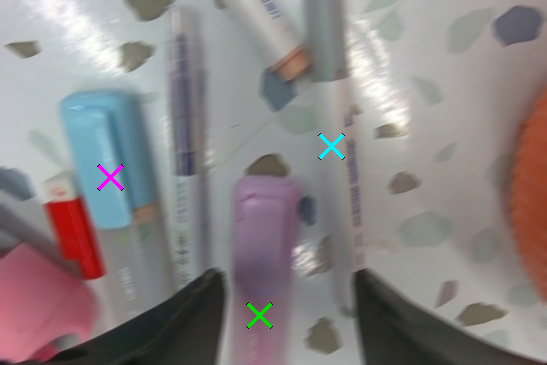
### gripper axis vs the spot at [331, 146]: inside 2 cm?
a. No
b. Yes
a. No

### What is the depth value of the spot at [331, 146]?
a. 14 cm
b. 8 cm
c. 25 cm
a. 14 cm

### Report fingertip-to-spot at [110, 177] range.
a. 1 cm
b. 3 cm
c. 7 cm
c. 7 cm

